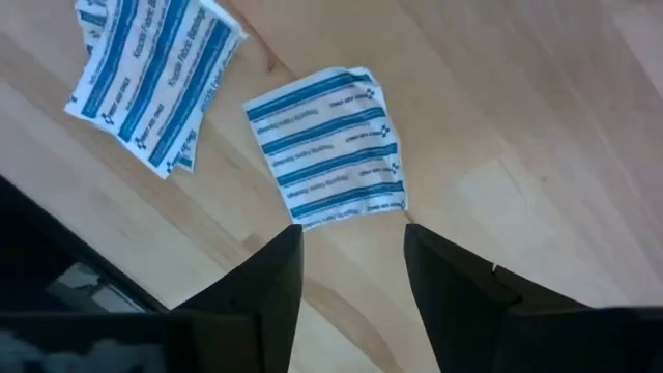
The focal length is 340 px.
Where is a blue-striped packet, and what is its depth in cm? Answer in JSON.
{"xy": [327, 144], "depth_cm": 14.3}
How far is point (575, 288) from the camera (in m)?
0.146
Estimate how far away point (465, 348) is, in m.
0.073
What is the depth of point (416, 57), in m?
0.119
